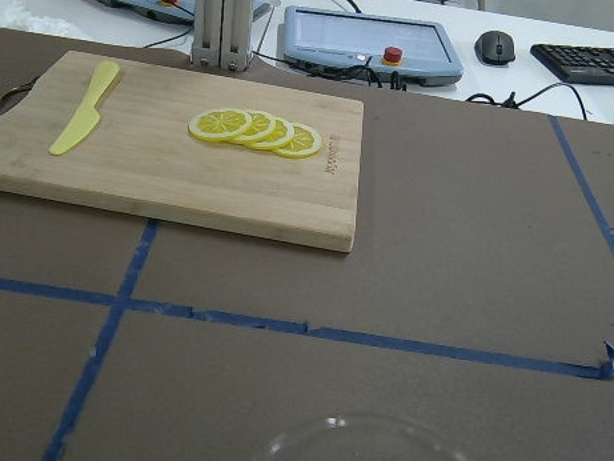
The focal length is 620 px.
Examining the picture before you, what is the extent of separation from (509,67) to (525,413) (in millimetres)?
854

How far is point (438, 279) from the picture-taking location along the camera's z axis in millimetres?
490

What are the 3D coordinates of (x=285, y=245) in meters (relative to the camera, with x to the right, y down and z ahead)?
(-0.017, 0.012, 0.494)

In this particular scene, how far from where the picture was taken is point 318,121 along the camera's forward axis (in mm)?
619

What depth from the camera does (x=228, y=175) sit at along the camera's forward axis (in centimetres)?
52.8

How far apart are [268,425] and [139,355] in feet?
0.310

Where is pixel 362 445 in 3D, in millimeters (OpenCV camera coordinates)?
(33, 126, 367)

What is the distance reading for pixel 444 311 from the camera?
463mm

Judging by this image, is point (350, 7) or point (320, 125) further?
point (350, 7)

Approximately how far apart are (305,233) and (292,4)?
0.852 m

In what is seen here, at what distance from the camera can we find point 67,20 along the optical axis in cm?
101.3

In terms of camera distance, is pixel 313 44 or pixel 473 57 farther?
pixel 473 57

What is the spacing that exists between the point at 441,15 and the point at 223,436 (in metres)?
1.137

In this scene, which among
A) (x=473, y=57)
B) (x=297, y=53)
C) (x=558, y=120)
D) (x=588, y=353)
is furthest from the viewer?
(x=473, y=57)

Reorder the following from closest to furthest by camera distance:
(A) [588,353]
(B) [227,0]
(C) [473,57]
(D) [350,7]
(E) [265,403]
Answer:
(E) [265,403] → (A) [588,353] → (B) [227,0] → (C) [473,57] → (D) [350,7]

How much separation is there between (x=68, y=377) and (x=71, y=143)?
0.762 ft

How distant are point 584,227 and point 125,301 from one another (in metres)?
0.412

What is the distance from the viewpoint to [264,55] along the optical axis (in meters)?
1.014

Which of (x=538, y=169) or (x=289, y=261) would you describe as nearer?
(x=289, y=261)

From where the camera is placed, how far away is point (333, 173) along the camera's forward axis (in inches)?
21.67

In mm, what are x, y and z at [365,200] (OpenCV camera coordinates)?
(53, -27, 557)

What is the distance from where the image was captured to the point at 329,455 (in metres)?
0.360

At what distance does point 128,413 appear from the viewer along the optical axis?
362 millimetres
